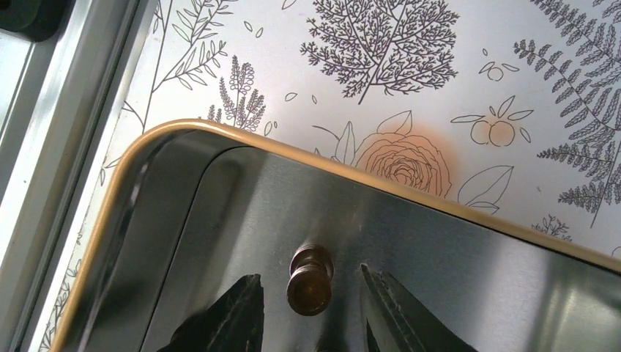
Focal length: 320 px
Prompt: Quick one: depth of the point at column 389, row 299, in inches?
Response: roughly 2.9 inches

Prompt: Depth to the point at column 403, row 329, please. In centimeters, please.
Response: roughly 6.3 centimeters

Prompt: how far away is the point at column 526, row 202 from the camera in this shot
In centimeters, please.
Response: roughly 12.4 centimeters

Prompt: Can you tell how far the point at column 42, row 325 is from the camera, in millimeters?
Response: roughly 132 millimeters

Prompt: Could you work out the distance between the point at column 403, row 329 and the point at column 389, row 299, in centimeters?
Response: roughly 1.1 centimeters

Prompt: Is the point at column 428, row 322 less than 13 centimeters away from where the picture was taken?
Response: yes

